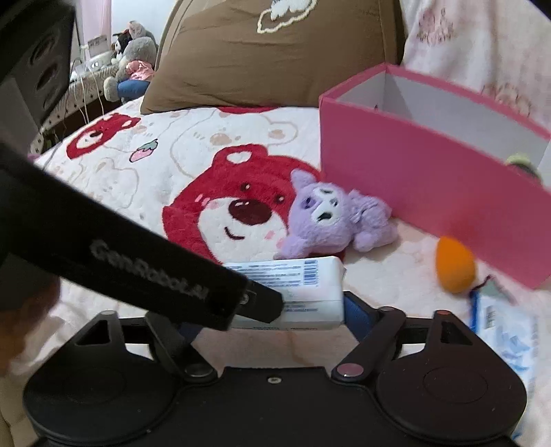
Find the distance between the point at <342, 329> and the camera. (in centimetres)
18.0 centimetres
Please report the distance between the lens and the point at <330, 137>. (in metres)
0.230 metres
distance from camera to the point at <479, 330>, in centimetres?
14.2 centimetres
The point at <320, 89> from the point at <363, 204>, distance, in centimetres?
28.3 centimetres
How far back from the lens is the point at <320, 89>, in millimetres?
388 millimetres
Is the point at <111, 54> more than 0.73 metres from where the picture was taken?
yes
